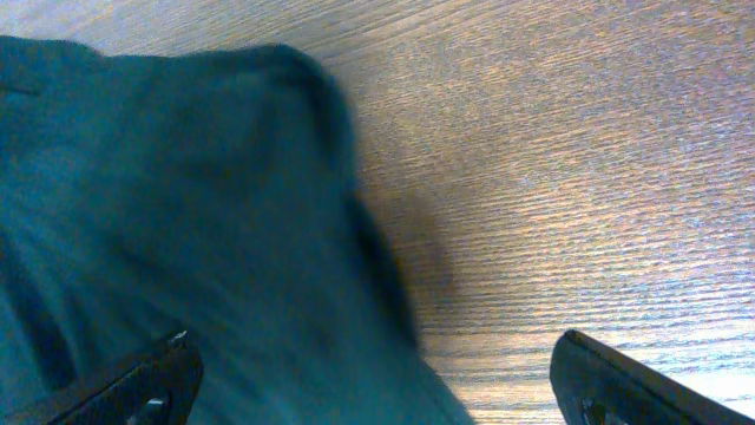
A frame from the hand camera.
Q1. How far to the side of the end effector does the fabric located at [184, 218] lie, in centimetres?
A1. 11.0 centimetres left

Q2. What's the z-distance of the fabric from the camera, in centimetres?
A2. 21.9 centimetres

